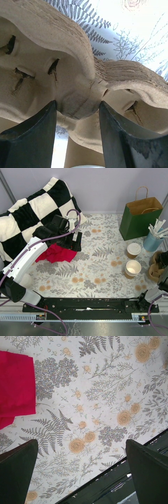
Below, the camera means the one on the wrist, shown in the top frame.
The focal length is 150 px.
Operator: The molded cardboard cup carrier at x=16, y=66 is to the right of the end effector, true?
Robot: no
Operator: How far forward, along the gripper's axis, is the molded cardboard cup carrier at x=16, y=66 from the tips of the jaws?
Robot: around 3.3 centimeters
